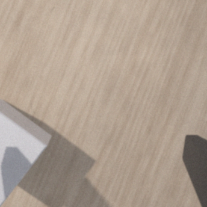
Comparing how far the block at (2, 147) and the surface at (43, 15) are from the camera, the farther is the surface at (43, 15).
The photo places the surface at (187, 67) at a depth of 8.6 inches.
In this image, the depth of the surface at (4, 38) is roughly 7.7 inches.
The distance between the lens and the surface at (58, 182) is 8.0 inches.
Looking through the camera, the surface at (5, 53) is about 7.7 inches away.
The block at (2, 147) and the surface at (4, 38) sit about 3.6 inches from each other.
The scene depth at the surface at (54, 176) is 8.0 inches.
The camera sees the surface at (127, 199) at a depth of 8.3 inches.
